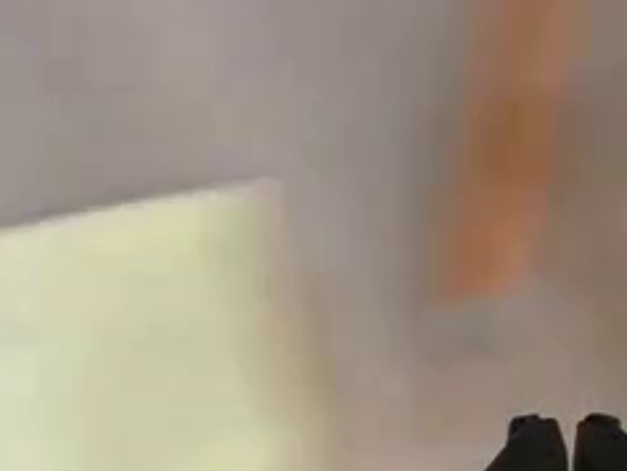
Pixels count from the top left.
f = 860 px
**Question:** please estimate depth for pixel 395,429
In inches, please.
**Answer:** 5.9

**Question:** Camera-to-pixel 189,189 range in inches?
**Answer:** 6.1

**Question:** Where along the depth axis is pixel 242,318, counting from the camera in inches?
**Answer:** 6.0

**Question:** From the camera, how far is pixel 496,398 in inches?
**Answer:** 5.7

**Question:** Give the depth of pixel 466,6 relative to the camera. In inches, please.
**Answer:** 5.6

